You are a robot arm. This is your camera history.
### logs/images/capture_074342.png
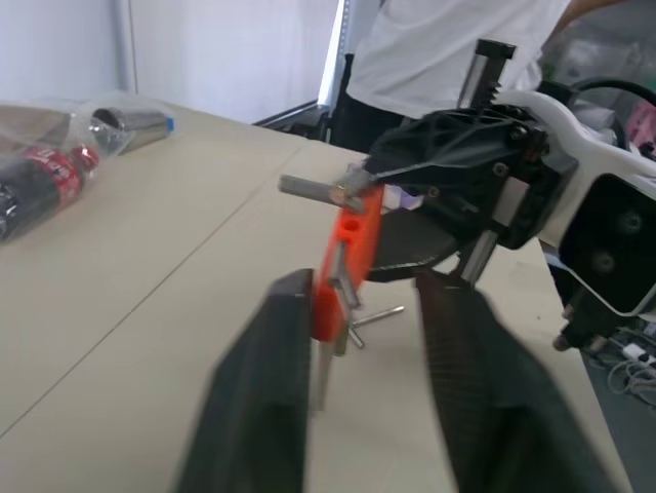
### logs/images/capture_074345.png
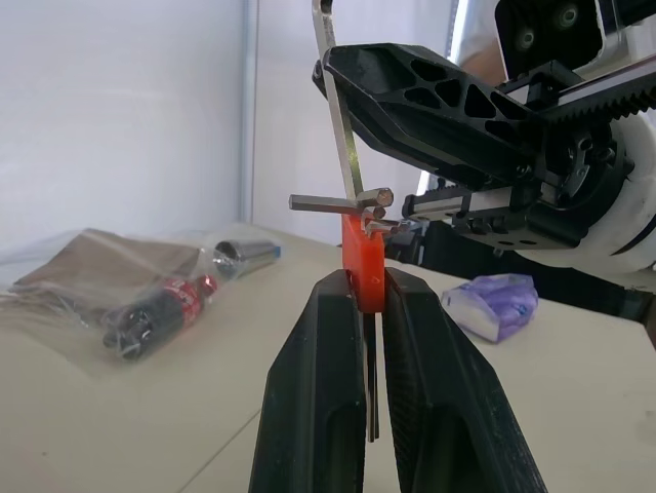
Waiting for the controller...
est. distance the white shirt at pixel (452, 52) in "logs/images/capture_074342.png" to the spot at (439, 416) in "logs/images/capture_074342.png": 91 centimeters
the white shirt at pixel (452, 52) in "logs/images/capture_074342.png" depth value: 84 centimeters
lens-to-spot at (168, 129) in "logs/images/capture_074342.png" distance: 63 centimeters
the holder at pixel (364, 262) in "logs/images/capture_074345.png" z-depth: 9 centimeters
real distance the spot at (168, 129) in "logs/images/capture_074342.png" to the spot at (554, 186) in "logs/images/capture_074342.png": 61 centimeters
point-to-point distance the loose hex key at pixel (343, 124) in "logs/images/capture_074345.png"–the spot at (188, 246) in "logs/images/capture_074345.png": 50 centimeters
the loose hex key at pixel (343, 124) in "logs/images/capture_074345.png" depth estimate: 10 centimeters
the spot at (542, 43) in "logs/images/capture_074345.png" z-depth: 14 centimeters
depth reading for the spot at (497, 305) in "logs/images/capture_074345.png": 55 centimeters
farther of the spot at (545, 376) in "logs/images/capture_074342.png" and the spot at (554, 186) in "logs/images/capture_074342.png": the spot at (554, 186) in "logs/images/capture_074342.png"
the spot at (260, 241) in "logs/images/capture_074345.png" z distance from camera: 69 centimeters
